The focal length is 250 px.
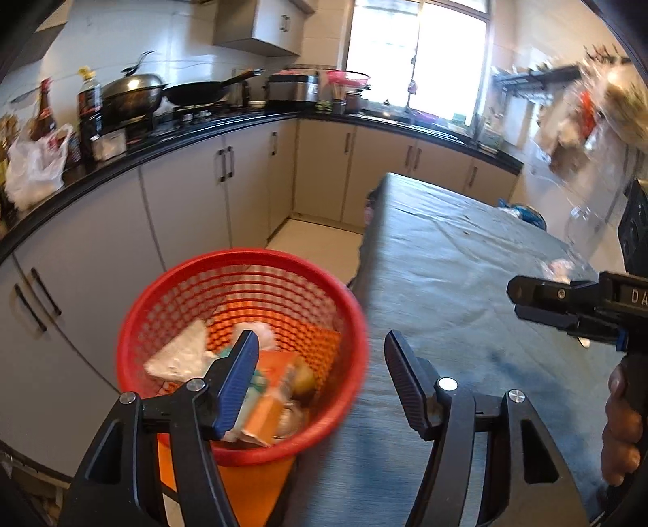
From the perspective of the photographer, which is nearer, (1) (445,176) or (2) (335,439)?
(2) (335,439)

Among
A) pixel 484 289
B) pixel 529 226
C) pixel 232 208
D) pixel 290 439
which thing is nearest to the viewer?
pixel 290 439

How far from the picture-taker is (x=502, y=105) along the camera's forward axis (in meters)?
1.16

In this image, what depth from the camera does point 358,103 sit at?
147.1 cm

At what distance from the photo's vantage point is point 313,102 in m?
1.34

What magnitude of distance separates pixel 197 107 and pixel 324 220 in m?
1.13

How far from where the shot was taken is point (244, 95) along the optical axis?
4.161 feet

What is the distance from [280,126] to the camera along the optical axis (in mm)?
1159

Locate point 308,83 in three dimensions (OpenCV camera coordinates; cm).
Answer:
(-8.4, -113.9, 121.0)

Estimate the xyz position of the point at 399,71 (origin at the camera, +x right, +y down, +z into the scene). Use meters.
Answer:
(0.612, -1.561, 1.420)

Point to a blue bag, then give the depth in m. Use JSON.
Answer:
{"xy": [523, 213], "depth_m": 0.785}

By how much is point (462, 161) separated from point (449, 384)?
1.55 meters

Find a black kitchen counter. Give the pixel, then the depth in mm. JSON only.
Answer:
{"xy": [195, 130], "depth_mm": 622}

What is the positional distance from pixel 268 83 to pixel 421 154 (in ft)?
3.44

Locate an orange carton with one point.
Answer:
(267,401)

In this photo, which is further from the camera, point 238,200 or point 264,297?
point 238,200

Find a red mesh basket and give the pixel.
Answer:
[243, 264]

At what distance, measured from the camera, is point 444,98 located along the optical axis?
1.44 metres

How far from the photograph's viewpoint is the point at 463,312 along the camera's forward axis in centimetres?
22.5

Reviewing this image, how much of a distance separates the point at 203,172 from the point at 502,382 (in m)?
0.91

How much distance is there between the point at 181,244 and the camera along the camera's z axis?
0.73m
